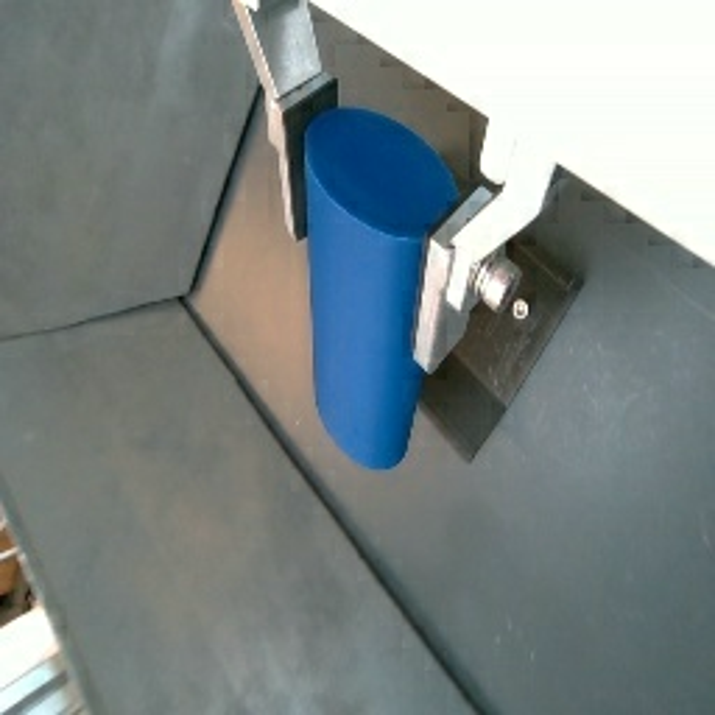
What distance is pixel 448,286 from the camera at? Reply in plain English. Approximately 0.118 m.
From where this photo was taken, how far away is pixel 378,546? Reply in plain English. It's about 0.358 m away.
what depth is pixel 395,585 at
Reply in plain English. 0.353 m from the camera.
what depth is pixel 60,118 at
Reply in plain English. Its depth is about 0.375 m.
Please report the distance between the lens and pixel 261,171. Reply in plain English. It's 0.394 m away.
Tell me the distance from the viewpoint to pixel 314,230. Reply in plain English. The camera is 0.136 m from pixel 314,230.
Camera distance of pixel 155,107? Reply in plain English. Its depth is about 0.377 m.
